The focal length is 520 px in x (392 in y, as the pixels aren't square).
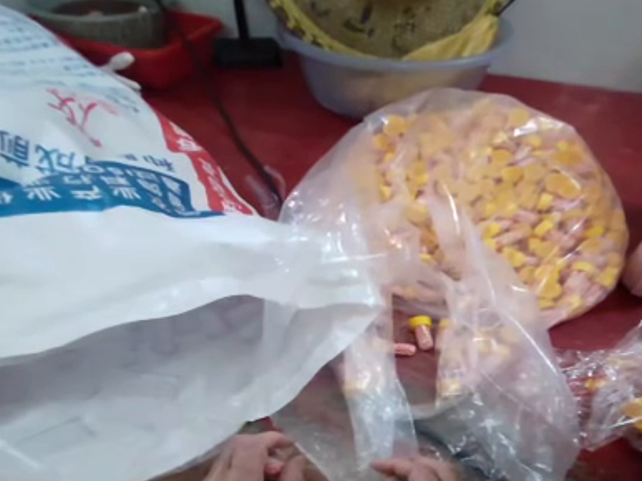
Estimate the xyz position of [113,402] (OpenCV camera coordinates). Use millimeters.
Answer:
(-193, 193, 454)

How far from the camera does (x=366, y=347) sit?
0.468 metres

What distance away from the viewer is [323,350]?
1.500ft

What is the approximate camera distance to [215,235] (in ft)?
1.468

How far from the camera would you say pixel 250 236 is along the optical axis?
0.455 metres

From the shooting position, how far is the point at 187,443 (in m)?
0.405

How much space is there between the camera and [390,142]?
0.717m

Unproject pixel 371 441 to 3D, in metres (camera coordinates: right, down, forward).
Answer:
(0.041, 0.217, 0.389)

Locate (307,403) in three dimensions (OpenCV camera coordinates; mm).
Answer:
(-15, 198, 453)

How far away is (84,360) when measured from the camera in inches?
19.74

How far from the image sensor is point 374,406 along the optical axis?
0.417 meters

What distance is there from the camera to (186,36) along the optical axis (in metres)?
1.048
